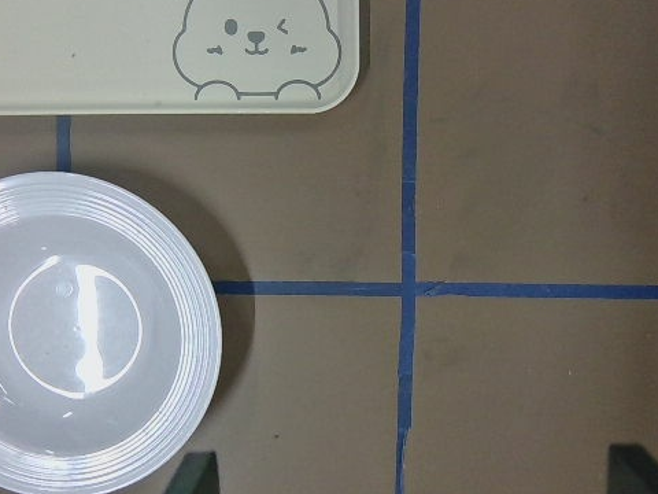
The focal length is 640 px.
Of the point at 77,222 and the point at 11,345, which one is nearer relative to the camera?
the point at 77,222

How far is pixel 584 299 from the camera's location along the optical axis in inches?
17.75

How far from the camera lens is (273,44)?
0.440m

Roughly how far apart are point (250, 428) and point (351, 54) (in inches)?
10.99

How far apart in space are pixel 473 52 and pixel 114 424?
1.197 feet

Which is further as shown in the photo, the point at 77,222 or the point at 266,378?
the point at 266,378

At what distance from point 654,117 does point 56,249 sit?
428 millimetres

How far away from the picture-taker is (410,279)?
1.497ft

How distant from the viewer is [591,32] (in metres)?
0.430

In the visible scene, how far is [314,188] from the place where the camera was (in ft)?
1.486

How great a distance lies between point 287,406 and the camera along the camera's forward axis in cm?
47.2

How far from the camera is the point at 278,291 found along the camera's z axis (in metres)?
0.463

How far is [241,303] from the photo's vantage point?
18.33 inches

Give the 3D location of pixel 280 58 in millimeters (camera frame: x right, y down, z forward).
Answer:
(-34, -131, 441)

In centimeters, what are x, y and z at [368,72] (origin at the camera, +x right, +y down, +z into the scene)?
(2.7, -12.2, 44.1)

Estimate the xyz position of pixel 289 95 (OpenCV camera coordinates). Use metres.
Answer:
(-0.027, -0.106, 0.444)

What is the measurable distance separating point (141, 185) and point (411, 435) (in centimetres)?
26.6

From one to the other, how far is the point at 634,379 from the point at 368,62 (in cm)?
29.8

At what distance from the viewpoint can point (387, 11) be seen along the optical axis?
436 millimetres

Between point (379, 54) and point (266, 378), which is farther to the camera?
point (266, 378)

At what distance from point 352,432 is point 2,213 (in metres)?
0.287
